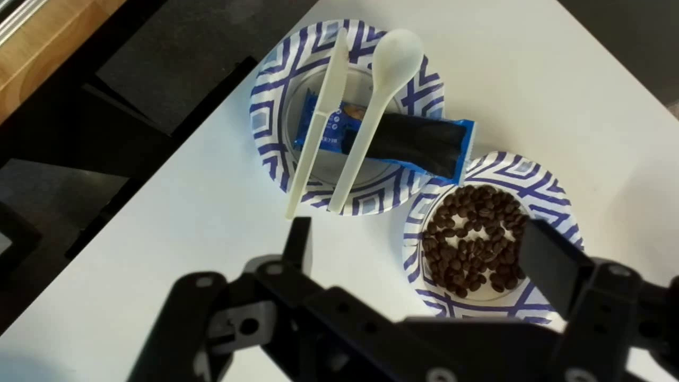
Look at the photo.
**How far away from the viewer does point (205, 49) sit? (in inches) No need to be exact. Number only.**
41

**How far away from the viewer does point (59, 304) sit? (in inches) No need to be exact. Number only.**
11

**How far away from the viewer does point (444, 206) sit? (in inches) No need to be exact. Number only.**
13

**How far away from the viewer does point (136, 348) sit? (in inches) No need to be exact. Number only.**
12

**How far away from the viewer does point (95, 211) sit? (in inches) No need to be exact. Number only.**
39

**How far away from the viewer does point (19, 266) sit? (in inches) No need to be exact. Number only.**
38

